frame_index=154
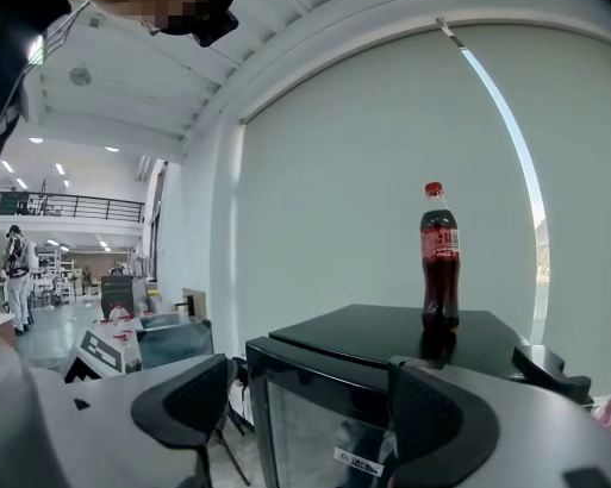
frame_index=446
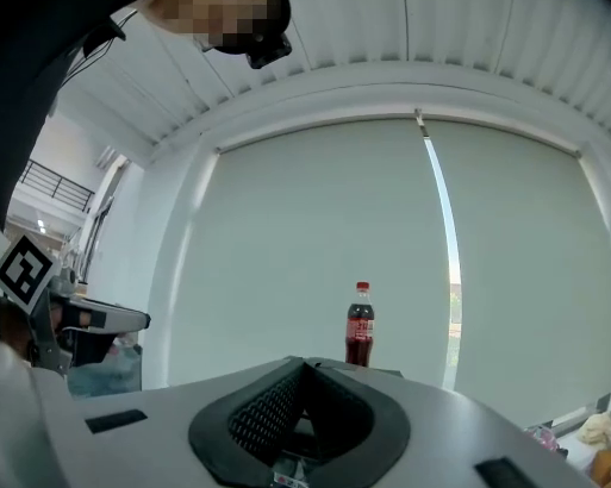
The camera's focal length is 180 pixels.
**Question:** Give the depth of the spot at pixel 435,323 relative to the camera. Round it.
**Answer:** 61 cm

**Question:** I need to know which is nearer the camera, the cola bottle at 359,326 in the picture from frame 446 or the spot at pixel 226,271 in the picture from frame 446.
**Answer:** The cola bottle at 359,326 in the picture from frame 446

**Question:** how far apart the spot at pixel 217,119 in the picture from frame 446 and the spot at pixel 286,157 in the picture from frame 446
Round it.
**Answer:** 82 cm

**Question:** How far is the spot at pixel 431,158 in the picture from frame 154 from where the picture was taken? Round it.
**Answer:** 60 cm

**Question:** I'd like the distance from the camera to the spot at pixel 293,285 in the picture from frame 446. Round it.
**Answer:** 86 cm

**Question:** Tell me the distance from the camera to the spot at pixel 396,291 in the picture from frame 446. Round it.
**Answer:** 71 cm

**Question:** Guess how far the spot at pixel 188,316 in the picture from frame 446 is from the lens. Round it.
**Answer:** 100 cm

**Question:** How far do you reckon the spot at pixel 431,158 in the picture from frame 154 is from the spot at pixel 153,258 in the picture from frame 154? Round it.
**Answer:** 574 cm

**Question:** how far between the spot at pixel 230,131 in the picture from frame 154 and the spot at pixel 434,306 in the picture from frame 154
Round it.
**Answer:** 179 cm

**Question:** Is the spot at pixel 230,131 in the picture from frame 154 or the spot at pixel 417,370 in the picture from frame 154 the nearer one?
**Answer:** The spot at pixel 417,370 in the picture from frame 154

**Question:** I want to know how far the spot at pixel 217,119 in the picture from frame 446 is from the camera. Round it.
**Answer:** 136 cm

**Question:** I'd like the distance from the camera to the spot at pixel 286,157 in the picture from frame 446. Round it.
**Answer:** 120 cm

